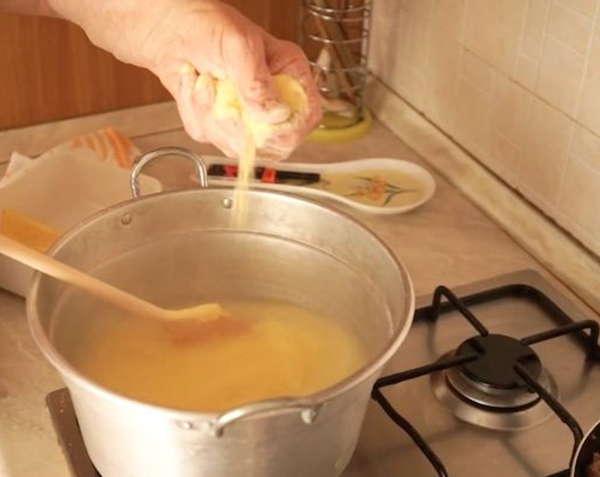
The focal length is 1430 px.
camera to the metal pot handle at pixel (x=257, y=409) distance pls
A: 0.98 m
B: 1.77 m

A: 0.98 m

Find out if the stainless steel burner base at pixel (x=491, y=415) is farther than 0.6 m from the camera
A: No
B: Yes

B: Yes

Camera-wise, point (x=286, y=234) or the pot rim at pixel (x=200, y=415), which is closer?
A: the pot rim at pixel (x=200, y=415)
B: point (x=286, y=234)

A: the pot rim at pixel (x=200, y=415)

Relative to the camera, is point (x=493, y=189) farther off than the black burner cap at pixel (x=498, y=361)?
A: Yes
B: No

A: Yes

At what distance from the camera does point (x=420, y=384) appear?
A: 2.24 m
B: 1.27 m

B: 1.27 m

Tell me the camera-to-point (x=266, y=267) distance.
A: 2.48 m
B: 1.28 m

B: 1.28 m

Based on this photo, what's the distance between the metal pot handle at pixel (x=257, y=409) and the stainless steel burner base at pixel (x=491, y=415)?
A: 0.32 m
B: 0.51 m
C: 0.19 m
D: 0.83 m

A: 0.32 m

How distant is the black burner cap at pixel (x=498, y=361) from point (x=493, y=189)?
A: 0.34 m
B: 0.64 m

A: 0.34 m

